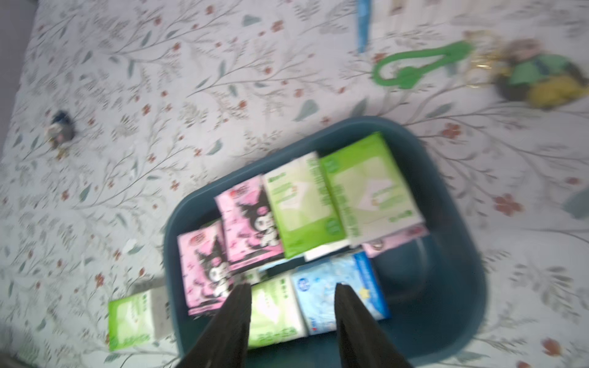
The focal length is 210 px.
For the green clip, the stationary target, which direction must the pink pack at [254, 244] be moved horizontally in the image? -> right
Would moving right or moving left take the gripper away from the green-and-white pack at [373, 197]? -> left
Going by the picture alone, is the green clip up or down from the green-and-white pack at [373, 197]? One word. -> up
